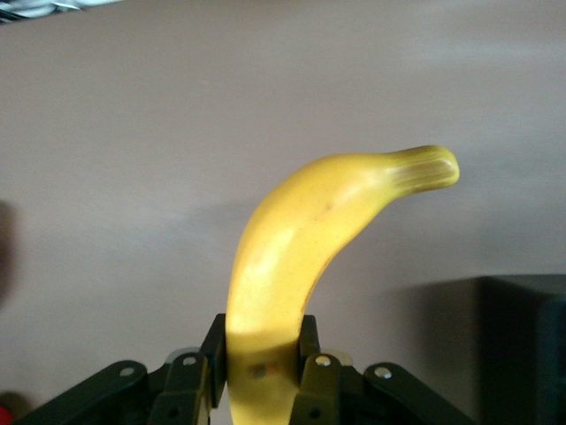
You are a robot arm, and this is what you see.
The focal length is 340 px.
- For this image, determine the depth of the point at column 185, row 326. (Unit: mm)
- 331 mm
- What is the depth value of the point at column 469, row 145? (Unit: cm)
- 31.1 cm
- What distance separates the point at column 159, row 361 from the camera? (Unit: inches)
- 13.1 in
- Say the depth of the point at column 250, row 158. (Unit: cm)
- 32.2 cm
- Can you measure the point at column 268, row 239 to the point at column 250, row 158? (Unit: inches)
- 8.0 in
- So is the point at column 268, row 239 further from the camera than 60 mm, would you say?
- yep
